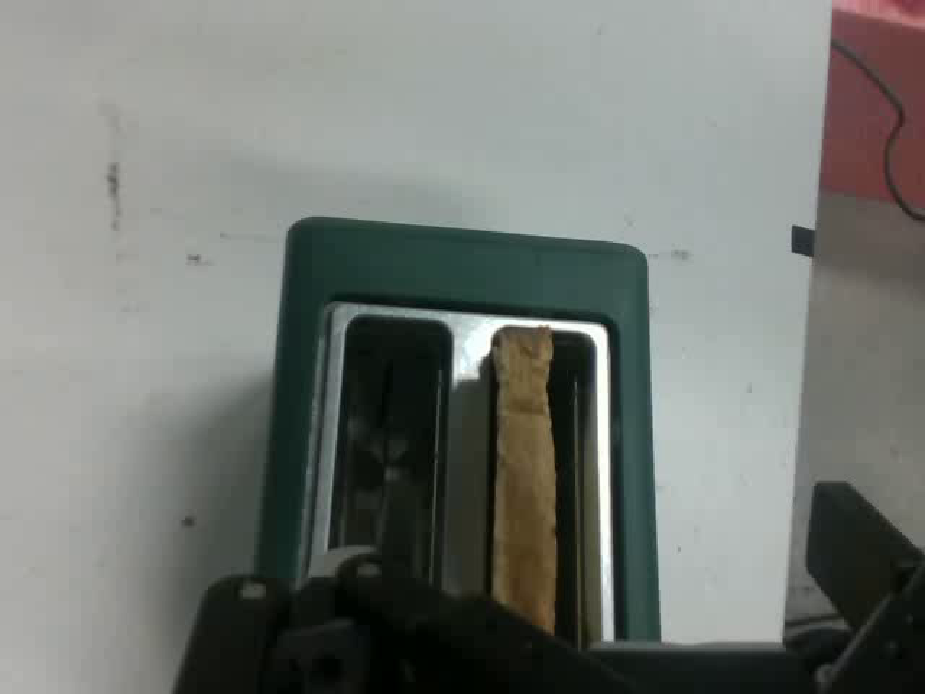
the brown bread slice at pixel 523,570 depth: 221 millimetres
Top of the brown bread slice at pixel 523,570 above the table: 215 millimetres
